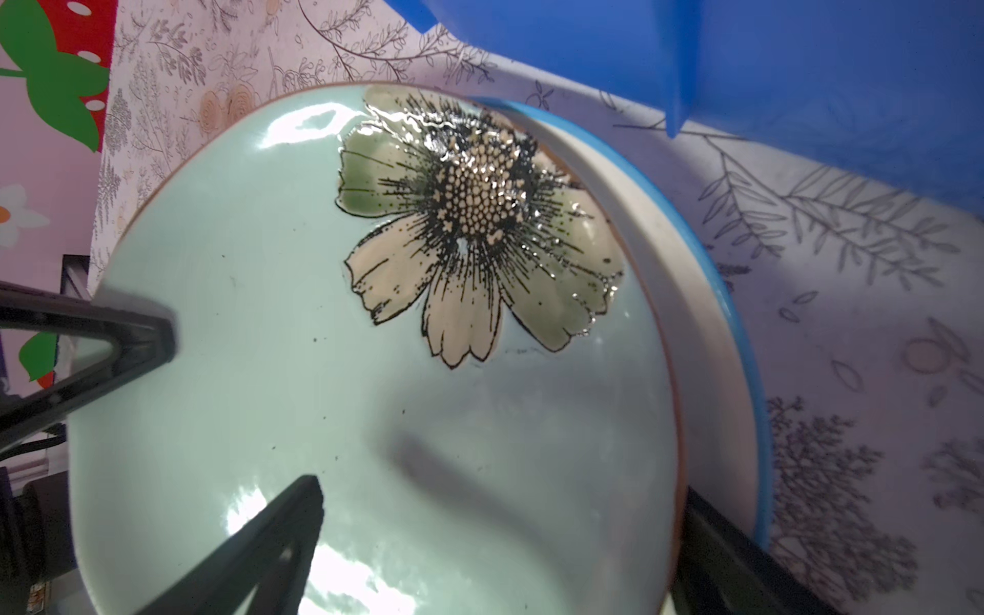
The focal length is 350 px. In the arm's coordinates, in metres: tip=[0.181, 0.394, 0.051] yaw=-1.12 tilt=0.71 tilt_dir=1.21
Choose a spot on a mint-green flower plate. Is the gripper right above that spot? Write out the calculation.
Mint-green flower plate: pixel (372, 398)
Going straight down, the gripper lands at: (506, 474)
Error right in the picture: about -0.048 m
Error up in the picture: about 0.019 m
Picture right, in the arm's axes = (cos(yaw), sin(yaw)) = (cos(-1.12), sin(-1.12)) = (0.436, -0.900)
Picture up, in the arm's axes = (-sin(yaw), cos(yaw)) = (0.900, 0.436)
Move = error right * picture right + error up * picture up = -0.048 * (0.436, -0.900) + 0.019 * (0.900, 0.436) = (-0.004, 0.051) m
Target = tip + move = (0.181, 0.394) + (-0.004, 0.051) = (0.177, 0.445) m
Length of the move = sqrt((-0.004)^2 + 0.051^2) = 0.051 m
Lined up (within 0.02 m)? 0.051 >= 0.02, so no
